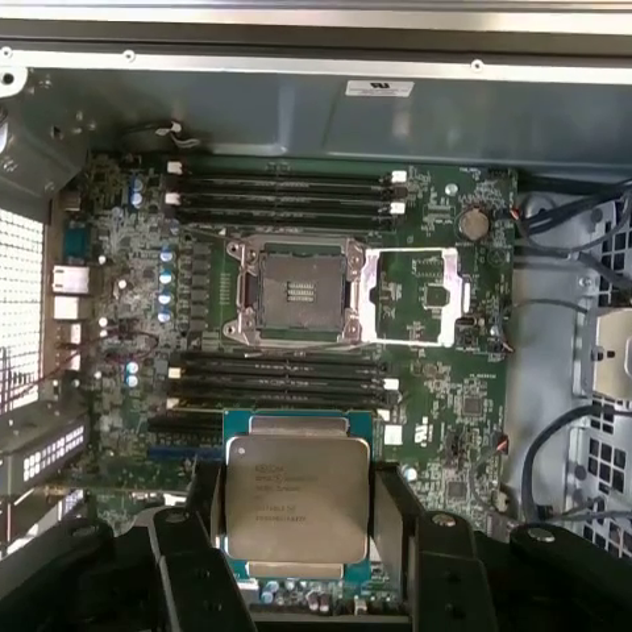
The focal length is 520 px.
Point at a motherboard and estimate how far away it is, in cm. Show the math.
Location: (260, 283)
Edges: (66, 342), (504, 342)
Size in the image = 504 - 66 = 438 px
Physical size ≈ 29.5 cm
Depth = focal length · physical size / size in the image = 520 · 29.5 / 438 = 35.0 cm
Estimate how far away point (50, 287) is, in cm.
33.2
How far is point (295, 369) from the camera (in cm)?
35.7
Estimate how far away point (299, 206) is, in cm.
35.2
